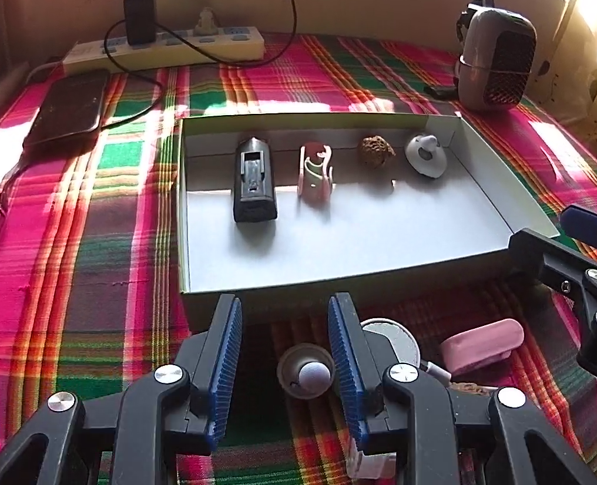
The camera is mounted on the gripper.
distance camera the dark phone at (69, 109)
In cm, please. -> 27.8 centimeters
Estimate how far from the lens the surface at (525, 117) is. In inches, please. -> 16.7 inches
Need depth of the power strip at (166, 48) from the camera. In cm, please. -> 36.6 centimeters
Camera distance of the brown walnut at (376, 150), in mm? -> 259 millimeters
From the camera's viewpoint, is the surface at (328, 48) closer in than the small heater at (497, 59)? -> no
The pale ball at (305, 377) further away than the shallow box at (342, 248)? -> no
